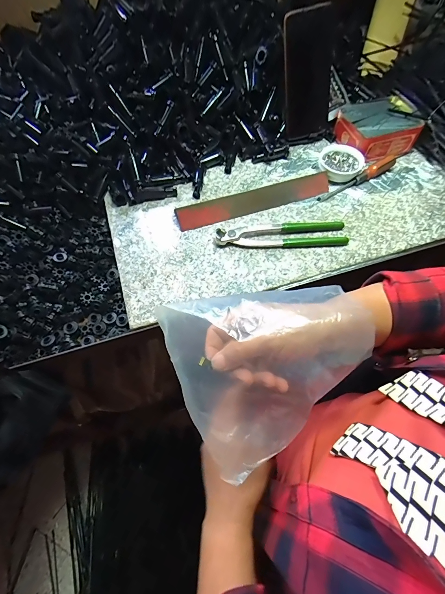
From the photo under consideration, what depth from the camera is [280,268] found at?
0.434 m

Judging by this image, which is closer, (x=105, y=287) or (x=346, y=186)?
(x=105, y=287)

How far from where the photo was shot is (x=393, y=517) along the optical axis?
0.179 m

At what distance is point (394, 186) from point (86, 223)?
0.530 metres

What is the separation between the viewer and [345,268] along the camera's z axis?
1.427 ft

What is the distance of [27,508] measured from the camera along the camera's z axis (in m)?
0.913

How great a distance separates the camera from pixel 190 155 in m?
0.519

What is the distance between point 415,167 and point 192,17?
47.5 centimetres

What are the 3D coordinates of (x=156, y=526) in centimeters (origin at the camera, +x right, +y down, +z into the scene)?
(-19.4, 67.2, 79.8)

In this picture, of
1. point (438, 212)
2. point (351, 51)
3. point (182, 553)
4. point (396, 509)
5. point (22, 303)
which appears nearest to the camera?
point (396, 509)

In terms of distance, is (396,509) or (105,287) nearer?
(396,509)

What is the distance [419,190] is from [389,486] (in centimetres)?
50.1

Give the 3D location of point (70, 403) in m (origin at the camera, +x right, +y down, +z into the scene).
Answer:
(-0.356, 0.251, 0.655)

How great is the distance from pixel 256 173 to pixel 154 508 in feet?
3.089

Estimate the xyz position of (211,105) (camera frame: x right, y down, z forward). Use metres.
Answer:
(-0.022, -0.360, 0.569)

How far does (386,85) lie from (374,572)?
75.9cm

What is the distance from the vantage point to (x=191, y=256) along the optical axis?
0.447 m

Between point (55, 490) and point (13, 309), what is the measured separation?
35.56 inches

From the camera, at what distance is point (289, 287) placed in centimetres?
42.1

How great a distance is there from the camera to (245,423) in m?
0.273

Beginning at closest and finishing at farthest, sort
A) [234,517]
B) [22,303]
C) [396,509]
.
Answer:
[396,509] < [234,517] < [22,303]

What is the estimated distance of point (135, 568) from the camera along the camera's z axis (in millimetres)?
769

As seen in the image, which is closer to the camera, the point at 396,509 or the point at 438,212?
the point at 396,509
